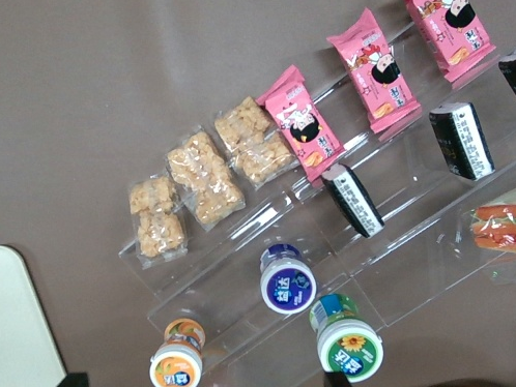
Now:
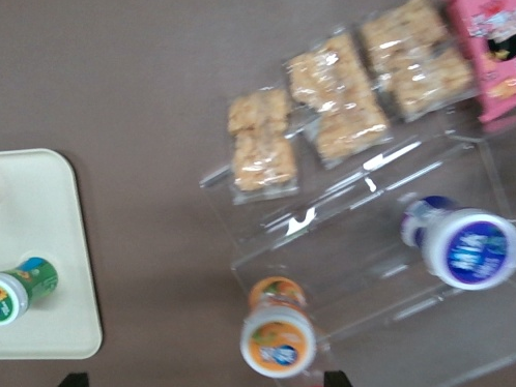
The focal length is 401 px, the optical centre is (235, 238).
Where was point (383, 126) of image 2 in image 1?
[236, 197]
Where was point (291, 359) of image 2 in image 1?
[186, 380]
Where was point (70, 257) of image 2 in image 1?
[32, 324]
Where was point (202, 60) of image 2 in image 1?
[104, 162]
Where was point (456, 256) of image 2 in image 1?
[276, 293]
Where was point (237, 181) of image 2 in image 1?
[142, 251]
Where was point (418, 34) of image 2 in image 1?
[251, 126]
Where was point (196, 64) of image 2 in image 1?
[100, 165]
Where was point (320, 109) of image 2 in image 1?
[193, 189]
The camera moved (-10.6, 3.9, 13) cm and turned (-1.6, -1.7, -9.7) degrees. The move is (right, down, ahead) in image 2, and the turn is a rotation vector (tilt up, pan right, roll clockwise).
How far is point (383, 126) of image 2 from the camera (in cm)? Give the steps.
In image 1: (236, 197)
Lens distortion: small
Corrected for the turn = (236, 197) rotated by (1.6, 1.7, 9.7) degrees = (256, 187)
Disparity in x = 256 - 383 = -127 px
Pixels from centre = 256 - 235 = 21 px
Depth = (focal length * move right - pixels from centre * move ahead) / disparity = (401 * (-10.6) - 21 * 13) / (-127) = (-4250.6 - 273) / (-127) = -4523.6 / (-127) = 35.6 cm
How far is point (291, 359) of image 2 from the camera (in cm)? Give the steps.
In image 1: (186, 380)
Lens distortion: small
Corrected for the turn = (186, 380) rotated by (1.6, 1.7, 9.7) degrees = (176, 358)
Disparity in x = 176 - 291 = -115 px
Pixels from centre = 176 - 235 = -59 px
Depth = (focal length * move right - pixels from centre * move ahead) / disparity = (401 * (-10.6) - (-59) * 13) / (-115) = (-4250.6 - (-767)) / (-115) = -3483.6 / (-115) = 30.3 cm
